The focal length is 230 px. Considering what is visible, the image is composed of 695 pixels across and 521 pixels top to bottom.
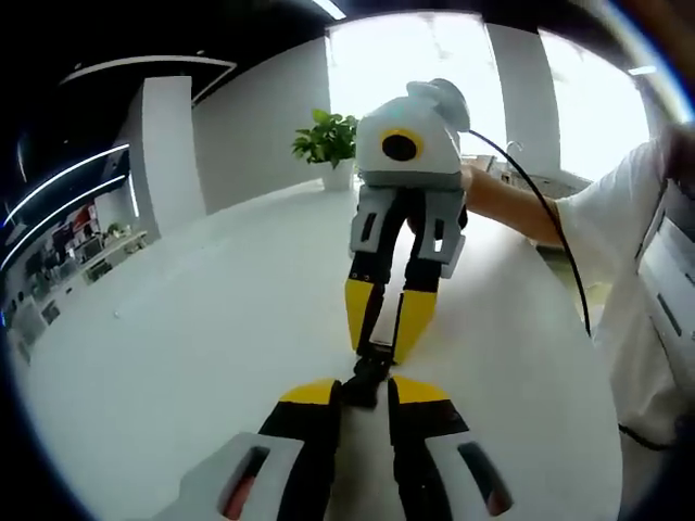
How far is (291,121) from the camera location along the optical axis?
2.15m

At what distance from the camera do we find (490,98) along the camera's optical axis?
4.935 feet

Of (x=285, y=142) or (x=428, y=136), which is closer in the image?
(x=428, y=136)

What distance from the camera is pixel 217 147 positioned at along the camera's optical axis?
2475 millimetres

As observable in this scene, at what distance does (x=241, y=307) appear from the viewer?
224mm

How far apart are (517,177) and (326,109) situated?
207.1 centimetres

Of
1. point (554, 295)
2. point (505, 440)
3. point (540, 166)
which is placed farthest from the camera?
point (540, 166)

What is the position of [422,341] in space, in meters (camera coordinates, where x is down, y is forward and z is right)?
(0.051, 0.164, 0.049)

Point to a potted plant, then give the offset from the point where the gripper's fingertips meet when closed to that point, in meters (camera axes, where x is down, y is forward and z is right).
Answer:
[326, 139], offset (-0.596, 0.699, -0.124)

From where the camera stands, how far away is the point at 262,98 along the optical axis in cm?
204.9

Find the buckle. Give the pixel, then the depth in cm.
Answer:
(368, 376), 13.3 cm

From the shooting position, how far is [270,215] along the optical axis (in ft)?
2.04

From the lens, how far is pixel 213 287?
27.0 cm

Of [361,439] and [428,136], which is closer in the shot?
[361,439]

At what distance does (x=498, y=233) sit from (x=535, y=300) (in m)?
0.20

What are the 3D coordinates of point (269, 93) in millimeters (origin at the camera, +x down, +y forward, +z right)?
(-2162, 2006, -1055)

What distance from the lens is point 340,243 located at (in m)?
0.36

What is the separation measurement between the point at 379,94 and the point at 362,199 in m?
2.46

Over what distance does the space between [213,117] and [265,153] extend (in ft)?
4.00
